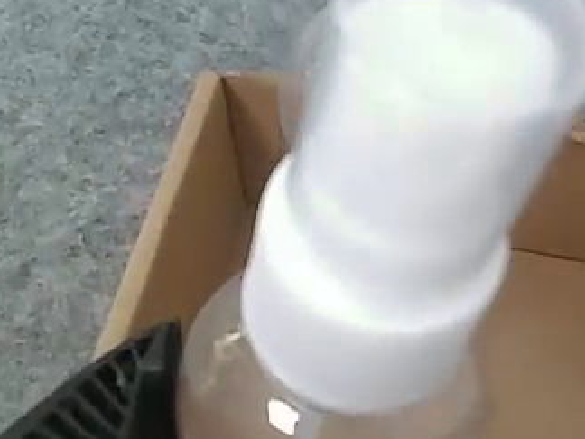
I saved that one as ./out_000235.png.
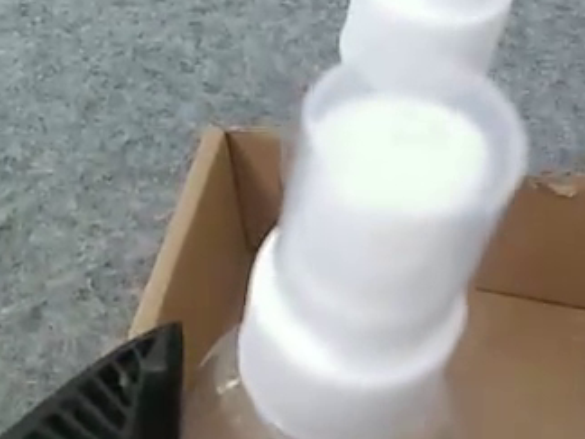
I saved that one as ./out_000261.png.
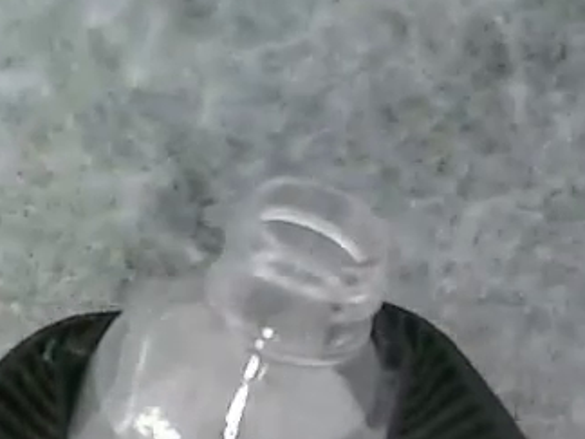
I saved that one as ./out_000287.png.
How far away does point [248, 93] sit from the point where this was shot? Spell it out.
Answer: Five inches
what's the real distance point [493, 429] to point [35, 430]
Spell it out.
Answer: Two inches
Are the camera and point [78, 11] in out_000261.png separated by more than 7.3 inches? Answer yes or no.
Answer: Yes
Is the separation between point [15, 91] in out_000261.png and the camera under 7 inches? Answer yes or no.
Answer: No
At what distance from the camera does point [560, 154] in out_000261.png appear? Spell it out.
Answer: Twelve inches
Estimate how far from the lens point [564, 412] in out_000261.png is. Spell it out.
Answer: Nine inches
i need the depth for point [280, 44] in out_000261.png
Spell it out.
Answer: Twelve inches
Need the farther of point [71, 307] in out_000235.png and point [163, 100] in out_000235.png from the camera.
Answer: Point [163, 100] in out_000235.png
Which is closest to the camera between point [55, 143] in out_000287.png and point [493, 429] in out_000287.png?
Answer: Point [493, 429] in out_000287.png
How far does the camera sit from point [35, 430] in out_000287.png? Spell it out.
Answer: Four inches
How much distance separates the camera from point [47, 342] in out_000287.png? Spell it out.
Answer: Five inches
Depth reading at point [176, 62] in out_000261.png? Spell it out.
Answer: Twelve inches
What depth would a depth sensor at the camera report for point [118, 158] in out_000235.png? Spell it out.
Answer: Ten inches
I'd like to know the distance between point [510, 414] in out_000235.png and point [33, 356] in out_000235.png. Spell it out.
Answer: Five inches
